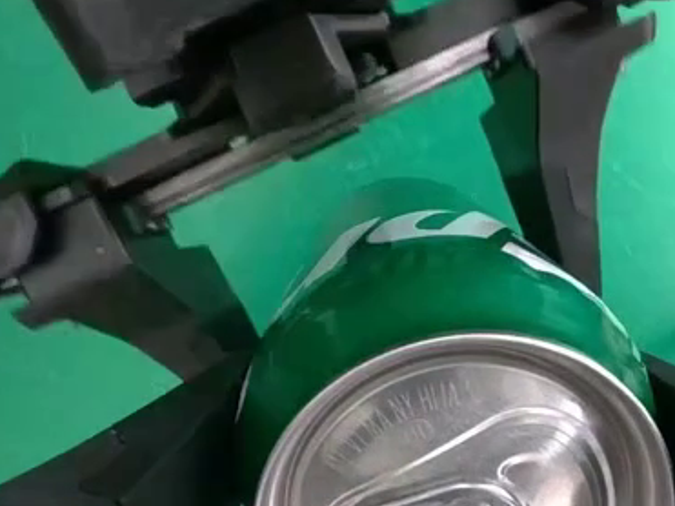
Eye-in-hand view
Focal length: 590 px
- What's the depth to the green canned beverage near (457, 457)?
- It's about 0.078 metres away.
